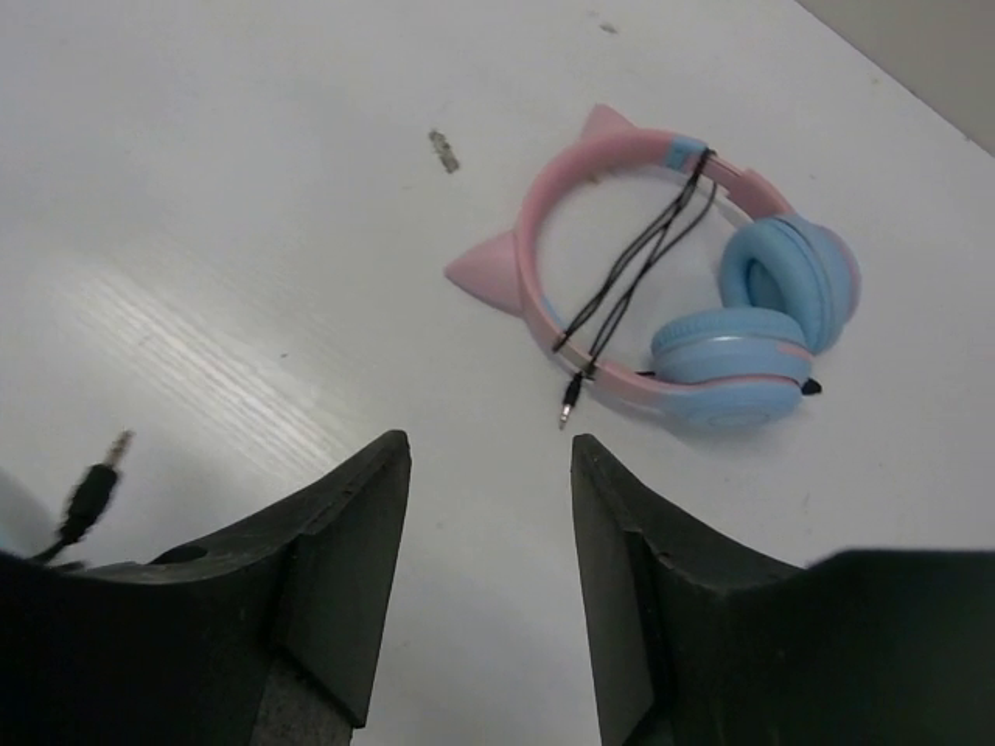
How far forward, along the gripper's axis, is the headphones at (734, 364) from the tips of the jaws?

125 mm.

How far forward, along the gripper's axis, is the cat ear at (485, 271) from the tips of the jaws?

194 mm.

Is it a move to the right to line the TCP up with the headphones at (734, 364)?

Yes.

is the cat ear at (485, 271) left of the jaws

Yes.

